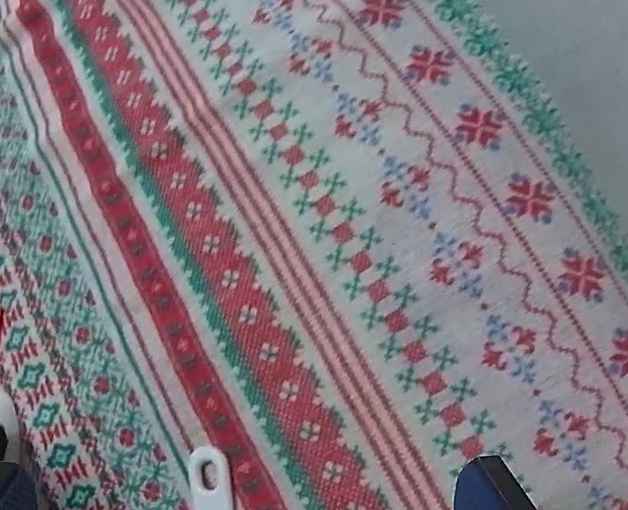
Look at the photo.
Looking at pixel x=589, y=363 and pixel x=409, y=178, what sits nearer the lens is pixel x=589, y=363.
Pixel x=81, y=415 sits 23 centimetres from the camera.
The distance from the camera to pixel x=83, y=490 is 22 centimetres.
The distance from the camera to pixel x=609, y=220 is 19 centimetres.
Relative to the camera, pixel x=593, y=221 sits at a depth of 19 centimetres.
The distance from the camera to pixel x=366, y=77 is 22 centimetres.
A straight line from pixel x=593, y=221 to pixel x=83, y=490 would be 21 centimetres long.
